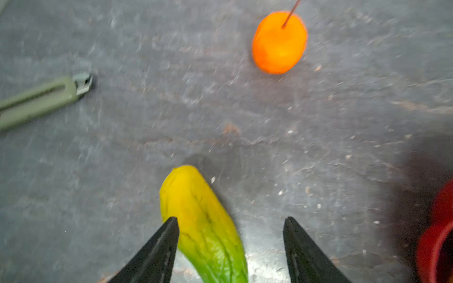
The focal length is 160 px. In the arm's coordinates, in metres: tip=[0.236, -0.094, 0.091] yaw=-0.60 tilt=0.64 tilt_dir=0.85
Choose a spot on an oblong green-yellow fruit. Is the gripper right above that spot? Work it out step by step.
Oblong green-yellow fruit: at (210, 244)
Going straight down, the gripper lands at: (221, 205)
Error right in the image ≈ -0.010 m
Error up in the image ≈ -0.025 m
Image right, in the arm's axes = (cos(yaw), sin(yaw)) = (cos(-0.60), sin(-0.60)) = (0.825, -0.565)
Image up, in the arm's axes = (-sin(yaw), cos(yaw)) = (0.565, 0.825)
Move = error right · image right + error up · image up = -0.010 · (0.825, -0.565) + (-0.025) · (0.565, 0.825) = (-0.022, -0.015) m
Goal = tip + move = (0.236, -0.094) + (-0.022, -0.015) = (0.214, -0.109) m
Length of the move = √((-0.022)² + (-0.015)²) = 0.027 m
Lined up (within 0.02 m)? 0.027 ≥ 0.02, so no
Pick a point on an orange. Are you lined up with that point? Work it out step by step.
Orange: at (279, 43)
Going straight down, the gripper lands at: (221, 205)
Error right in the image ≈ 0.061 m
Error up in the image ≈ 0.153 m
Image right, in the arm's axes = (cos(yaw), sin(yaw)) = (cos(-0.60), sin(-0.60)) = (0.825, -0.565)
Image up, in the arm's axes = (-sin(yaw), cos(yaw)) = (0.565, 0.825)
Move = error right · image right + error up · image up = 0.061 · (0.825, -0.565) + 0.153 · (0.565, 0.825) = (0.137, 0.092) m
Goal = tip + move = (0.236, -0.094) + (0.137, 0.092) = (0.373, -0.002) m
Length of the move = √(0.137² + 0.092²) = 0.165 m
Lined up (within 0.02 m)? 0.165 ≥ 0.02, so no
